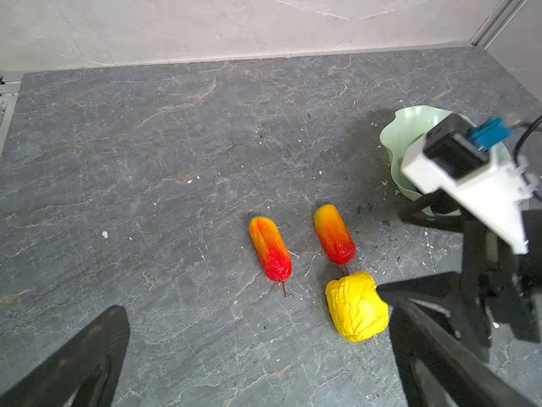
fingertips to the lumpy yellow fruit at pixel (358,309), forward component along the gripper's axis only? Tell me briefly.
Something like 14.6 cm.

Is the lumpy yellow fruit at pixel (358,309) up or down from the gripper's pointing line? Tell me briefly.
Go down.

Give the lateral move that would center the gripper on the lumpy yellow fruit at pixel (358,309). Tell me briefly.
Approximately 11.4 cm right.

